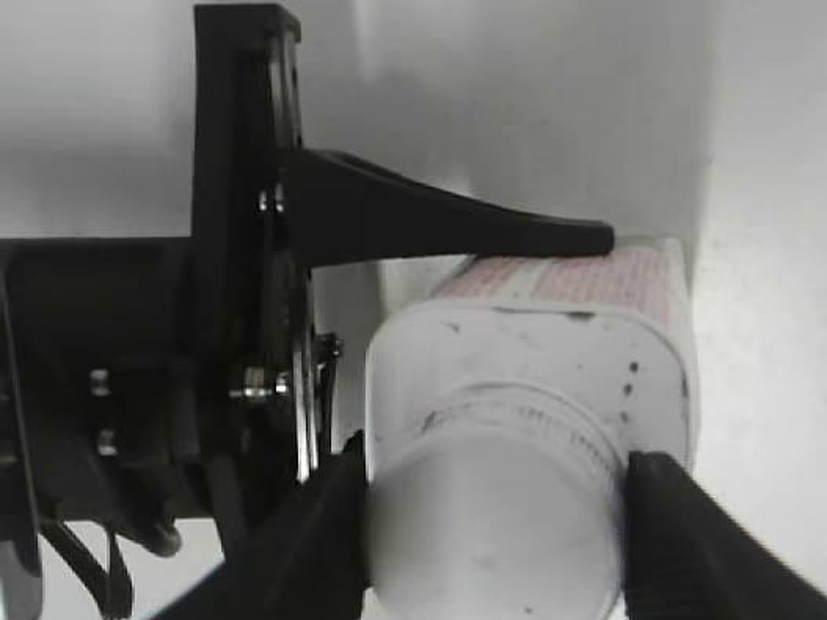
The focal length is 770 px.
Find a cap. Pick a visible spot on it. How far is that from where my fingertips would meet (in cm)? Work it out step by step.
Where the fingertips would meet: pixel (498, 509), depth ≈ 12.1 cm
Cap: pixel (493, 532), depth ≈ 10.4 cm
Forward = object depth − fingertip depth = 10.4 − 12.1 = -1.7 cm
Right of the fingertips ≈ -0.1 cm
Down from the fingertips ≈ -0.1 cm
Straight-line distance = √(forward² + right² + down²) = √((-1.7)² + (-0.1)² + (-0.1)²) = 1.7 cm
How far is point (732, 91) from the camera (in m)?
0.186
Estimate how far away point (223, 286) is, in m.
0.152
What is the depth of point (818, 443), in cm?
21.7
